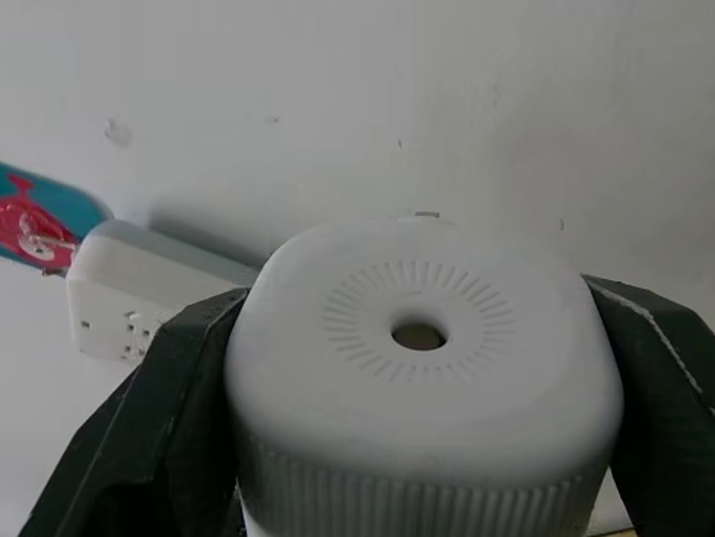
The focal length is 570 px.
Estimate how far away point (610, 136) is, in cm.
15.2
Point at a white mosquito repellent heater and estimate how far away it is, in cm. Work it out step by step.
Location: (426, 394)
Edge pixels: (231, 404), (622, 404)
Apparent span = 622 - 231 = 391 px
Actual span ≈ 5.0 cm
Depth = focal length · actual span / apparent span = 570 · 5.0 / 391 = 7.3 cm
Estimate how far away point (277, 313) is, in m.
0.083
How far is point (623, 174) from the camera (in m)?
0.158
